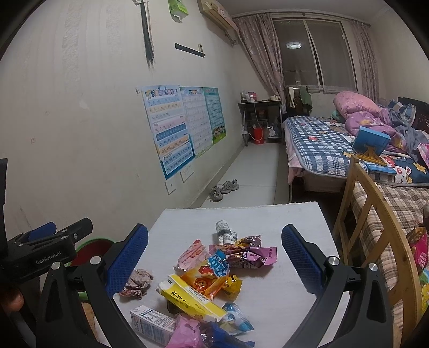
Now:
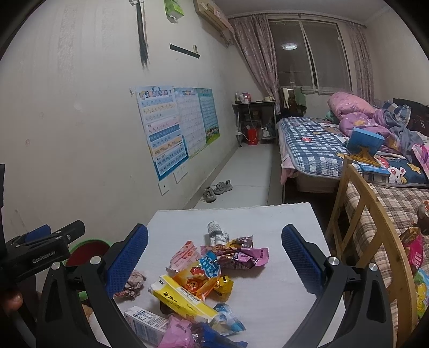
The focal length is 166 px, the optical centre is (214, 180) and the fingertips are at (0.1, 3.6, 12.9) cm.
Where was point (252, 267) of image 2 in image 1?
[261, 266]
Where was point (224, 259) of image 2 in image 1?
[233, 258]
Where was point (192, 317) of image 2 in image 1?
[200, 317]
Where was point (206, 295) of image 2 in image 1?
[215, 294]
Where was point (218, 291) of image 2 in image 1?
[227, 291]
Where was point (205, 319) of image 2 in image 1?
[214, 319]
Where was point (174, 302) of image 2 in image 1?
[182, 301]
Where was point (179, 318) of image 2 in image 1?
[187, 318]
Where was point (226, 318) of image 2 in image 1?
[235, 317]
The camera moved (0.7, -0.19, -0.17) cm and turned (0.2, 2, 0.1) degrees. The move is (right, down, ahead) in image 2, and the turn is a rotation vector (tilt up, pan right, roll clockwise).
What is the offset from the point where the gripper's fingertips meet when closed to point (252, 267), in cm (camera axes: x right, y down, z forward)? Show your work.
In image 1: (261, 266)
Lens distortion: too large to triangulate
Depth: about 30.2 cm
Right of the camera: about 7.8 cm
Down from the camera: about 17.9 cm
Offset = (right, down, depth) - fingertips = (7.8, 17.9, 30.2) - (0.1, 3.6, 12.9) = (7.7, 14.3, 17.3) cm
Would closing now pinch that exact spot? no
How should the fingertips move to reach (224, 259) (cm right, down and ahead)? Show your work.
In image 1: (233, 258)
Lens distortion: small
With the camera's turn undone = (233, 258) rotated by (-0.2, -2, -0.1) degrees = (227, 258)
Parallax in x = 227 - 224 = 3 px, too small to triangulate
Depth: about 31.3 cm
Right of the camera: about 2.0 cm
Down from the camera: about 16.2 cm
Offset = (right, down, depth) - fingertips = (2.0, 16.2, 31.3) - (0.1, 3.6, 12.9) = (1.9, 12.6, 18.4) cm
Would closing now pinch that exact spot? no
